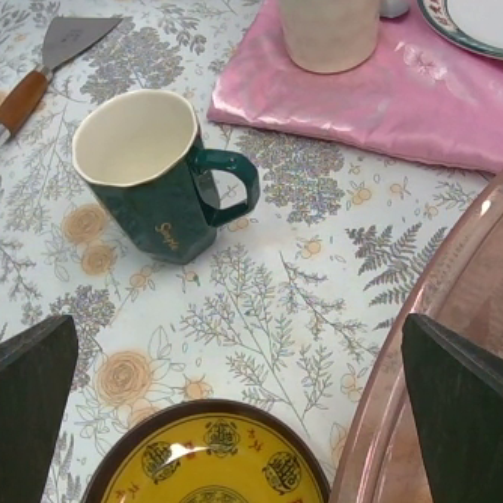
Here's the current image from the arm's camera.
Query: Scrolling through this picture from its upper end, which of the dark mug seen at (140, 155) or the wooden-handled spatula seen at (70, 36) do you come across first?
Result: The wooden-handled spatula.
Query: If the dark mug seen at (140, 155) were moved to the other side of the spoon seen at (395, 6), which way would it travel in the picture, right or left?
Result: Right.
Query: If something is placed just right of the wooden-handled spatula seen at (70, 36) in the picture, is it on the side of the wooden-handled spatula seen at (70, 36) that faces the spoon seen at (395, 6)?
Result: Yes.
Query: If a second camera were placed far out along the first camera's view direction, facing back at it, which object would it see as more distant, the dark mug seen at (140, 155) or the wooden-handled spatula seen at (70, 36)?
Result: The dark mug.
